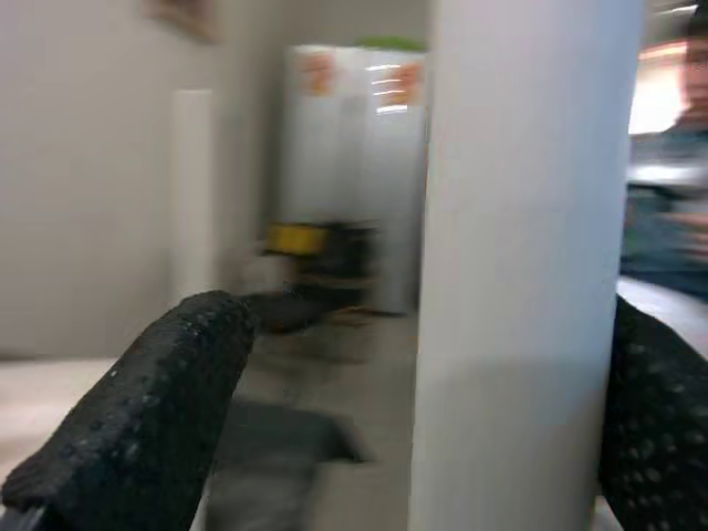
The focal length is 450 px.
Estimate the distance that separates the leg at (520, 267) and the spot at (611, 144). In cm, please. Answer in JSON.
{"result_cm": 2.2}

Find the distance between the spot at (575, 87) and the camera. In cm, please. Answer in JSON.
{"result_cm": 6.2}

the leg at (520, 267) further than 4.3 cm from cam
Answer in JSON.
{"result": true}

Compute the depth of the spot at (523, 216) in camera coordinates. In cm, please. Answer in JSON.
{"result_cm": 6.5}

